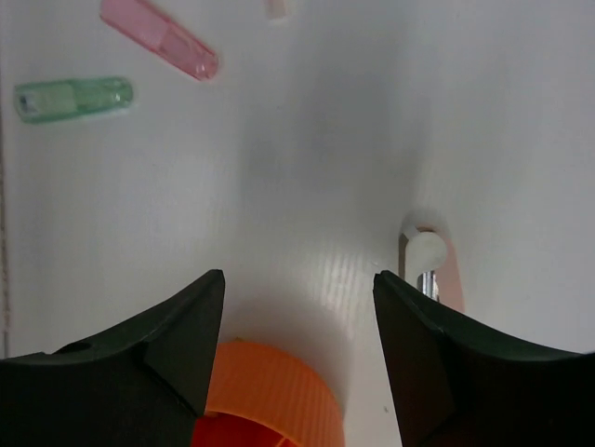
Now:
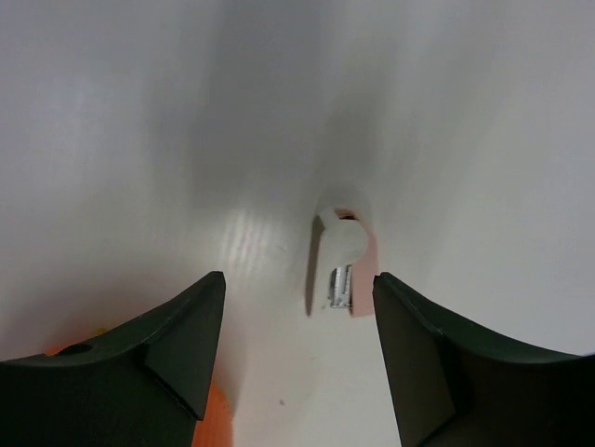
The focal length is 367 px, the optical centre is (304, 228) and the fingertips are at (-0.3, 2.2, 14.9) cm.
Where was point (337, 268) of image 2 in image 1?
[422, 274]
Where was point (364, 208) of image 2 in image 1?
[441, 223]
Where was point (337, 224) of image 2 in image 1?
[417, 237]
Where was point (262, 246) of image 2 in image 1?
[358, 263]
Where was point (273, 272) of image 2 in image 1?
[369, 285]
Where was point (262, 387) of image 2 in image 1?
[367, 393]
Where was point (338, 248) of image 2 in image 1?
[421, 256]
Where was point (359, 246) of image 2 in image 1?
[439, 254]
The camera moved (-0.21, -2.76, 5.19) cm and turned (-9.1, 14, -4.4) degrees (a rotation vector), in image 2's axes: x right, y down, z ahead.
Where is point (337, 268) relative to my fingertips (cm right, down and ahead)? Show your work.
Same point in image 1: (422, 274)
Lens distortion: small
Corrected for the turn = (422, 274) rotated by (9.1, -14, 4.4) degrees = (326, 220)
Disparity in y = 220 - 268 = -48 px
Pixels from centre = 220 - 228 = -8 px
Depth = (focal length * move down - pixels from centre * move ahead) / disparity = (367 * (-2.76) - (-8) * 5.19) / (-48) = (-1012.92 - (-41.52)) / (-48) = -971.4 / (-48) = 20.2 cm
Right of the camera = (x - centre x) * depth / focal length = (337 - 304) * 20.2 / 367 = 1.8 cm
Down from the camera = (y - centre y) * depth / focal length = (268 - 228) * 20.2 / 367 = 2.2 cm
From the fingertips = (right, down, depth) - fingertips = (1.8, 2.2, 20.2) - (-0.3, 2.2, 14.9) = (2.1, 0.0, 5.3) cm
Between the fingers? no
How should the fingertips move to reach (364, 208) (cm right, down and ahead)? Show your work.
Same point in image 1: (441, 223)
Lens distortion: small
Corrected for the turn = (441, 223) rotated by (9.1, -14, 4.4) degrees = (349, 173)
Disparity in y = 173 - 208 = -35 px
Pixels from centre = 173 - 228 = -55 px
Depth = (focal length * move down - pixels from centre * move ahead) / disparity = (367 * (-2.76) - (-55) * 5.19) / (-35) = (-1012.92 - (-285.45)) / (-35) = -727.47 / (-35) = 20.8 cm
Right of the camera = (x - centre x) * depth / focal length = (364 - 304) * 20.8 / 367 = 3.4 cm
Down from the camera = (y - centre y) * depth / focal length = (208 - 228) * 20.8 / 367 = -1.1 cm
From the fingertips = (right, down, depth) - fingertips = (3.4, -1.1, 20.8) - (-0.3, 2.2, 14.9) = (3.7, -3.3, 5.9) cm
Between the fingers? no
